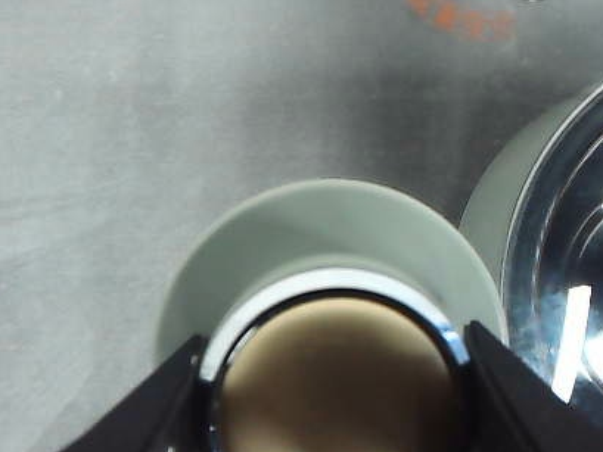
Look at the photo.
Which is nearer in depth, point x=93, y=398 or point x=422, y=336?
That would be point x=422, y=336.

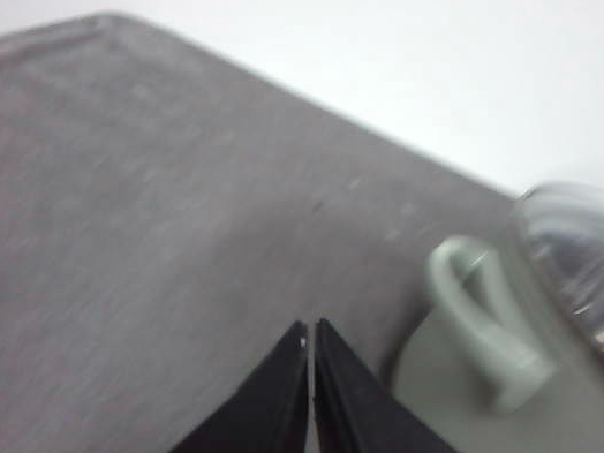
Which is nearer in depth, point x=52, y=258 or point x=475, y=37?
That would be point x=52, y=258.

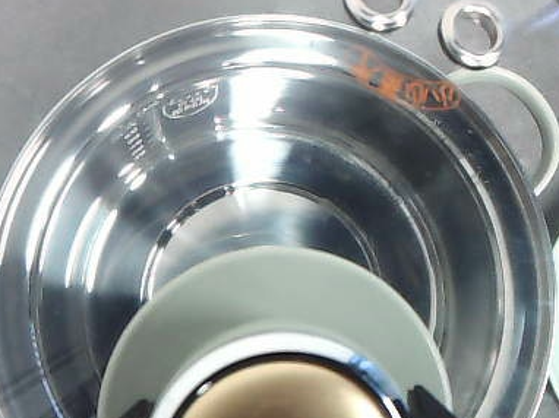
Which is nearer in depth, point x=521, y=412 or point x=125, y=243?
That would be point x=521, y=412.

